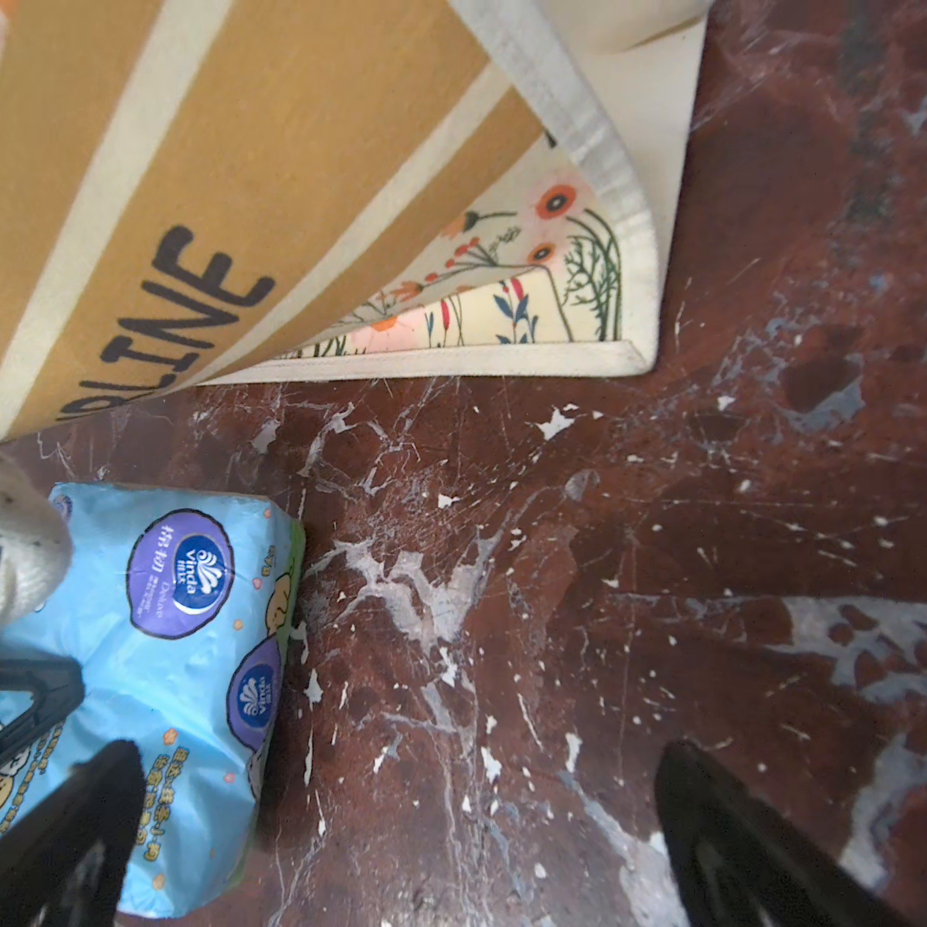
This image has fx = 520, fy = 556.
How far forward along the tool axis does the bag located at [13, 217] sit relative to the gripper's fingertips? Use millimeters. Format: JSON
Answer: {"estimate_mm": 58}
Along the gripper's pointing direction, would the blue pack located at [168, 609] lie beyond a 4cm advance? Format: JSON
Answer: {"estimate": true}
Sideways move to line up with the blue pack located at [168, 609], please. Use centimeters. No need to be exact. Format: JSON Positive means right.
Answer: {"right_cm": -9}
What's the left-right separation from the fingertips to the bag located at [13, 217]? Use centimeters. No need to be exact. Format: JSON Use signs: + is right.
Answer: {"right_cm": -8}
